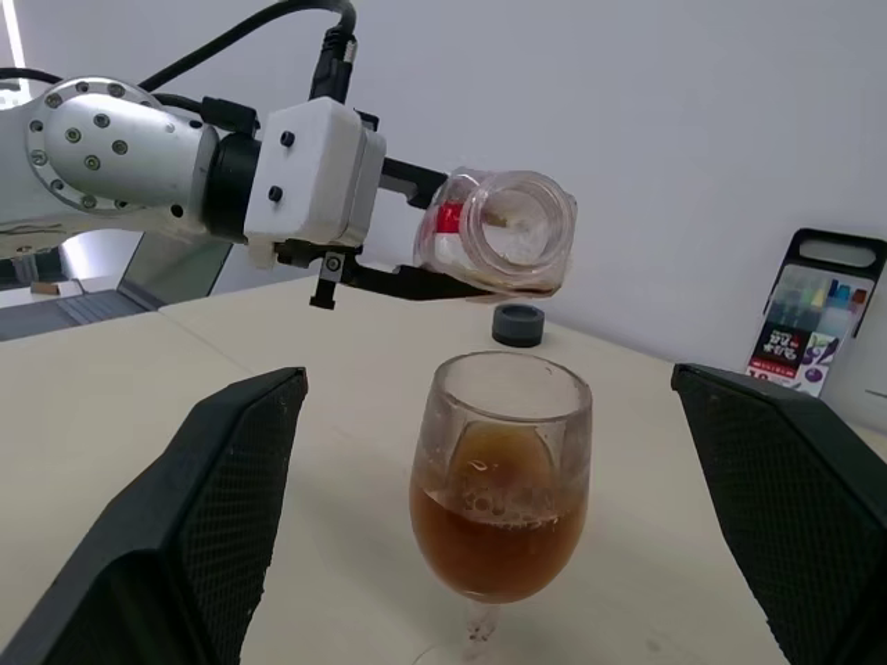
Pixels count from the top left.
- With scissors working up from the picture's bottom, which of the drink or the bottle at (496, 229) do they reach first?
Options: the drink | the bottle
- the drink
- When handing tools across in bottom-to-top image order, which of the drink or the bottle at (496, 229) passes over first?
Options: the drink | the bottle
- the drink
